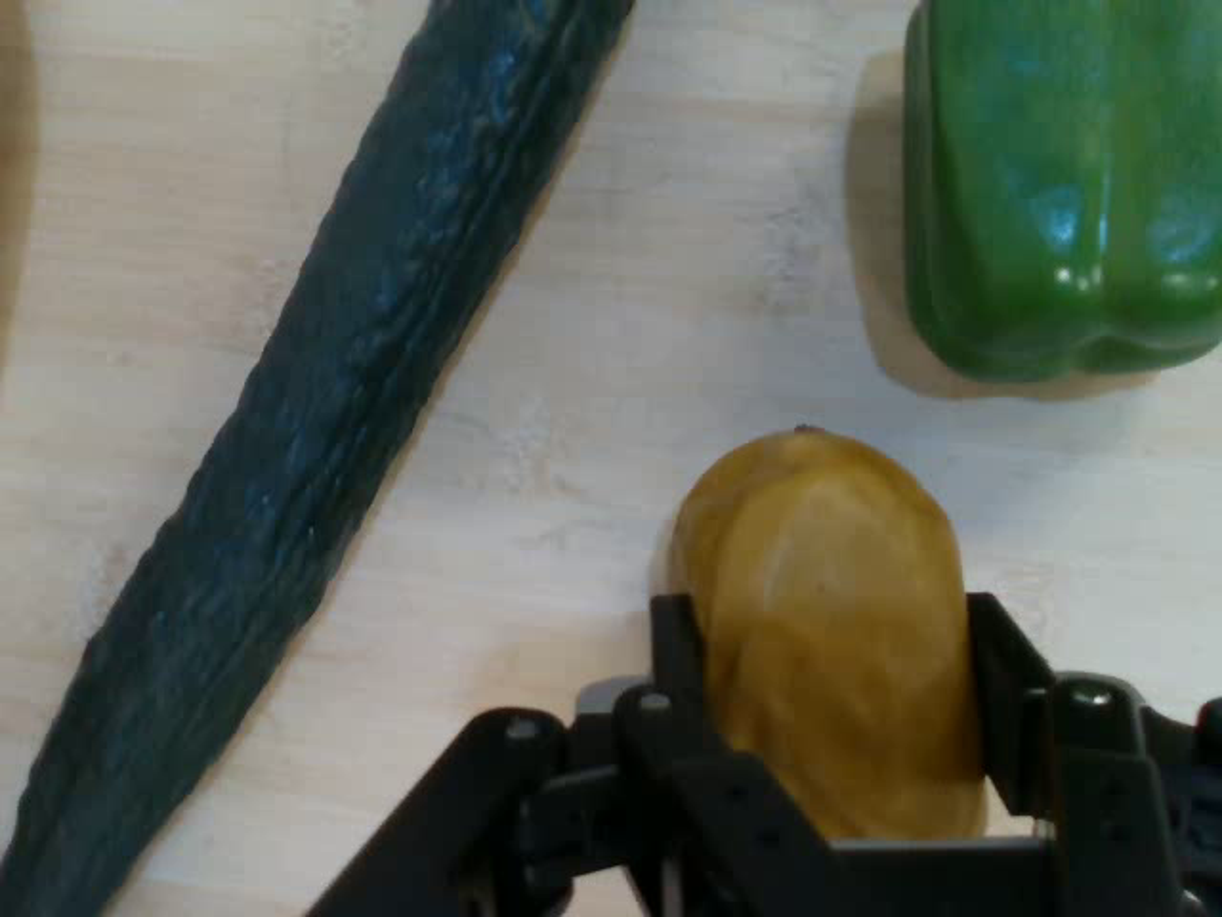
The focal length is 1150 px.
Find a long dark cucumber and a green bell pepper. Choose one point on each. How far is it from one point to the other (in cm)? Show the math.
Long dark cucumber: at (468, 132), depth ≈ 24.5 cm
Green bell pepper: at (1062, 119), depth ≈ 19.7 cm
Offset in the image plane ≈ 10.7 cm
Depth offset = 24.5 − 19.7 = 4.8 cm
Distance = √(offset in the image plane² + depth offset²) = √(10.7² + 4.8²) = 11.7 cm
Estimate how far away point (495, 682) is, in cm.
26.5
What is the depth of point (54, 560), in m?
0.285
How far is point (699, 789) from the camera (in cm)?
11.0
